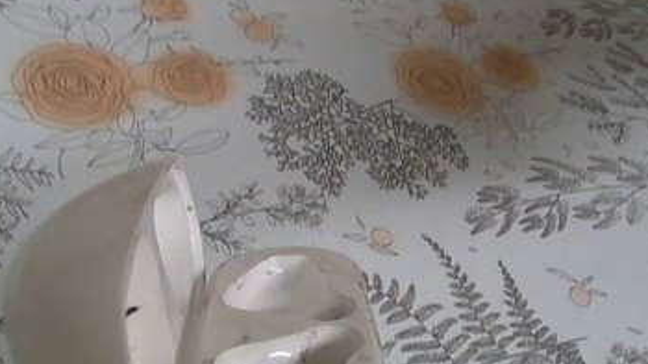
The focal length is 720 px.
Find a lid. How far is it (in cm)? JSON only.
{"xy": [104, 287], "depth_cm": 6.5}
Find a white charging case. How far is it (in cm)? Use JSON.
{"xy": [258, 361], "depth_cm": 7.5}
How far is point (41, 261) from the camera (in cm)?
7.1
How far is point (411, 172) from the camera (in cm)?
26.4
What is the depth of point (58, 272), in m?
0.068
